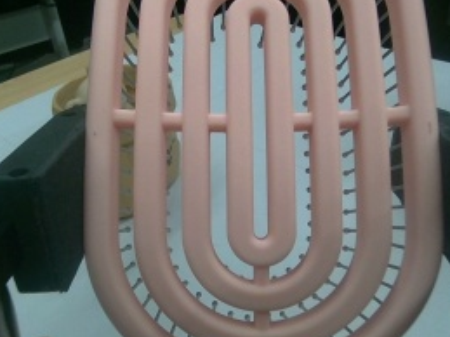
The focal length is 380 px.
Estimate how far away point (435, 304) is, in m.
0.21
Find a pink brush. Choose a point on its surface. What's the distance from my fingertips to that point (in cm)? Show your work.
Where the fingertips would meet: at (250, 133), depth: about 10.8 cm
Pink brush: at (152, 261), depth: about 7.5 cm
Ahead = object depth - fingertip depth = 7.5 - 10.8 = -3.3 cm
Right of the fingertips: about -2.1 cm
Down from the fingertips: about 2.7 cm
Total distance = sqrt(ahead^2 + right^2 + down^2) = sqrt((-3.3)^2 + (-2.1)^2 + 2.7^2) = 4.8 cm
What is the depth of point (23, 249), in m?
0.07
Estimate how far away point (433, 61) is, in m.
0.47
